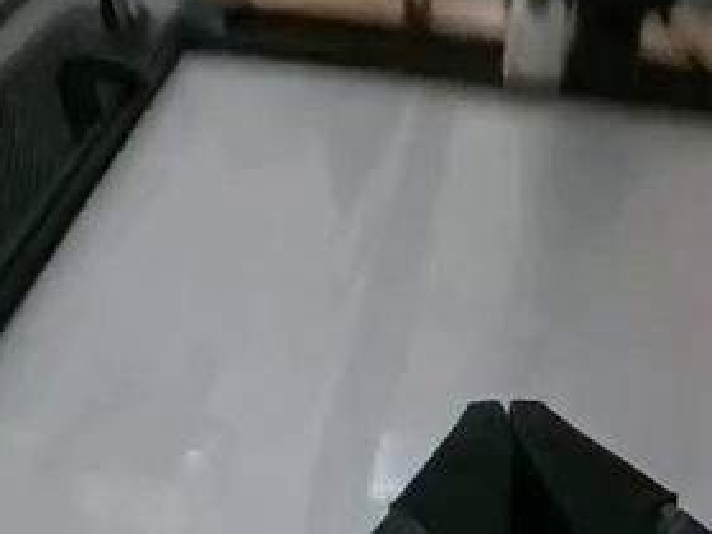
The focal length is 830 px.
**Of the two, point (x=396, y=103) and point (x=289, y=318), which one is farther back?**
point (x=396, y=103)

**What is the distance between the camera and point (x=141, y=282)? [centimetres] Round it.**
about 57 centimeters

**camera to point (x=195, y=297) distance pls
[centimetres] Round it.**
about 56 centimeters

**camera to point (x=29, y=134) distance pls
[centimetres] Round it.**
about 114 centimeters

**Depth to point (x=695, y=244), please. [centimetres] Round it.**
about 59 centimeters

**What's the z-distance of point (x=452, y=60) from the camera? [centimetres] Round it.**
about 74 centimeters

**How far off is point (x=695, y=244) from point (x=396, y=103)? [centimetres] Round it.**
about 28 centimeters

